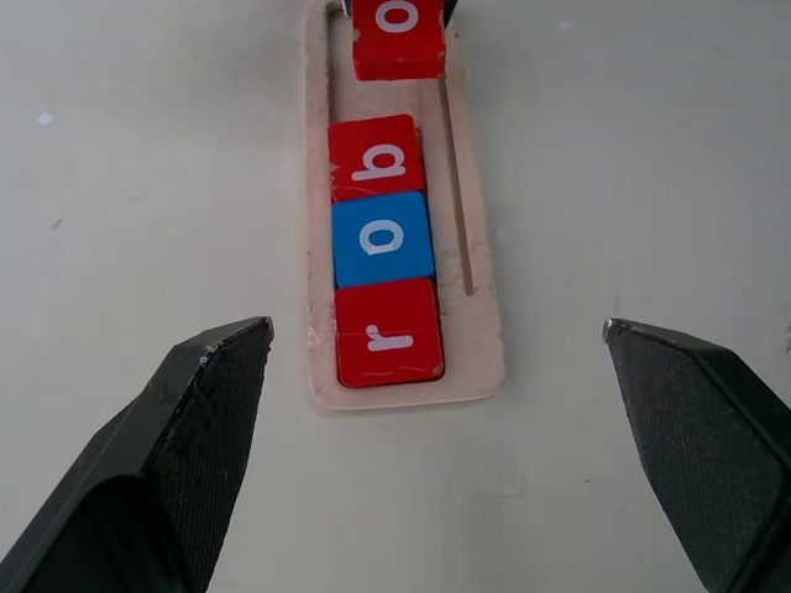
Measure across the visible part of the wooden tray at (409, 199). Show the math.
Real size ≈ 5.9 cm
Endpoints: (307, 207), (479, 195)
Size in the image = √((479 − 307)² + (207 − 195)²) = 172 px
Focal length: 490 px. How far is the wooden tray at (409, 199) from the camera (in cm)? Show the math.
Distance from the camera = focal length × real size / size in the image = 490 × 5.9 / 172 = 16.8 cm
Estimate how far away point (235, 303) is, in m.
0.16
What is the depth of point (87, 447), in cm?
6.1
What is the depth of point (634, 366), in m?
0.09
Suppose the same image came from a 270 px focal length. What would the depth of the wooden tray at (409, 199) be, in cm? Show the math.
Distance from the camera = focal length × real size / size in the image = 270 × 5.9 / 172 = 9.3 cm
